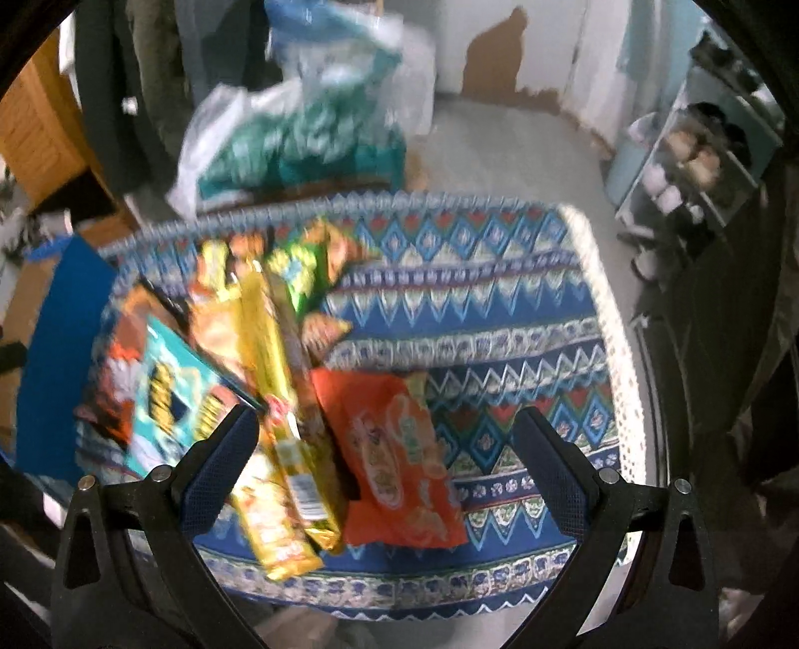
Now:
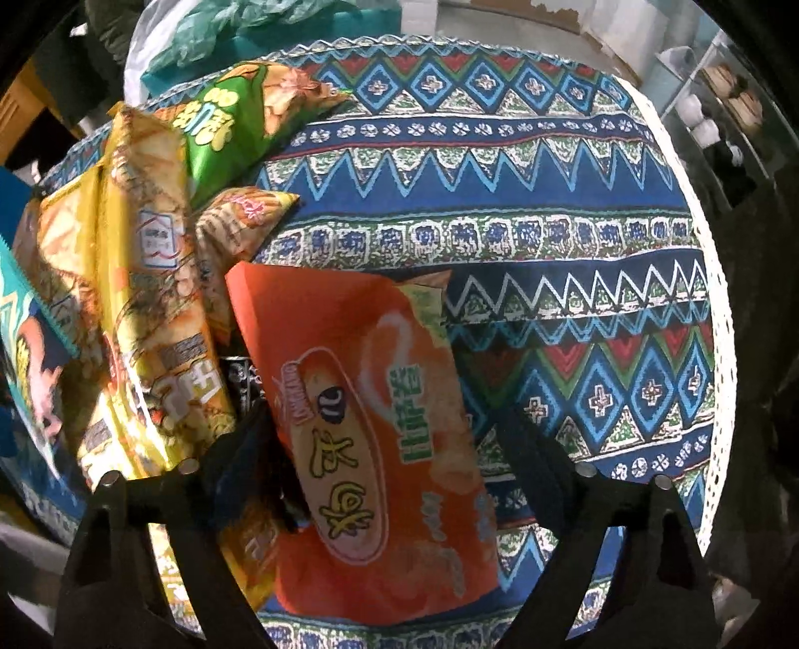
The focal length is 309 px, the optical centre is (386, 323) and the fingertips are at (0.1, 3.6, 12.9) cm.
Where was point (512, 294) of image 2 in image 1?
[471, 380]
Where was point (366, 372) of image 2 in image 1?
[389, 421]
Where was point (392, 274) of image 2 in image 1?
[401, 373]
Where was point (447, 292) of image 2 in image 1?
[435, 381]
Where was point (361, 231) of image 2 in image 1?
[388, 346]
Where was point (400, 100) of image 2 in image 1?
[409, 254]
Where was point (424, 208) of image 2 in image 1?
[423, 332]
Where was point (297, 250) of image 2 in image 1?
[351, 355]
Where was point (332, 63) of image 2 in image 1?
[364, 221]
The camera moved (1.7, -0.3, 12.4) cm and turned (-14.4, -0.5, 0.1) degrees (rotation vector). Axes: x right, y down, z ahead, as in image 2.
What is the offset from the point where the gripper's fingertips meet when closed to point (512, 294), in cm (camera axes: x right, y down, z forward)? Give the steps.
Same point in image 1: (471, 380)
Lens distortion: small
Corrected for the turn = (471, 380) rotated by (14.4, 0.5, -0.1) degrees = (473, 302)
Parallax in x = 473 − 512 = -39 px
Pixels from centre = 473 − 386 = 87 px
Depth = (focal length × move right − pixels from centre × move ahead) ÷ parallax = (309 × 1.7 − 87 × 12.4) ÷ (-39) = (525.3 − 1078.8) ÷ (-39) = -553.5 ÷ (-39) = 14.2 cm
Right of the camera ≈ 6.1 cm
Down from the camera ≈ -1.4 cm
Offset = (right, down, depth) − fingertips = (6.1, -1.4, 14.2) − (0.1, 3.6, 12.9) = (6.0, -5.0, 1.3) cm
If I closed now, would that point be between the fingertips? no
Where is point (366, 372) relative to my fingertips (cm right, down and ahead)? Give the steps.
Same point in image 1: (389, 421)
Lens distortion: small
Corrected for the turn = (389, 421) rotated by (14.4, 0.5, -0.1) degrees = (392, 340)
Parallax in y = 340 − 372 = -32 px
Pixels from centre = 340 − 323 = 17 px
Depth = (focal length × move down − pixels from centre × move ahead) ÷ parallax = (309 × (-0.3) − 17 × 12.4) ÷ (-32) = (-92.7 − 210.8) ÷ (-32) = -303.5 ÷ (-32) = 9.5 cm
Right of the camera = (x − centre x) × depth ÷ focal length = (366 − 386) × 9.5 ÷ 309 = -0.6 cm
Down from the camera = (y − centre y) × depth ÷ focal length = (372 − 323) × 9.5 ÷ 309 = 1.5 cm
Offset = (right, down, depth) − fingertips = (-0.6, 1.5, 9.5) − (0.1, 3.6, 12.9) = (-0.7, -2.1, -3.4) cm
If I closed now, would that point be between the fingertips? no
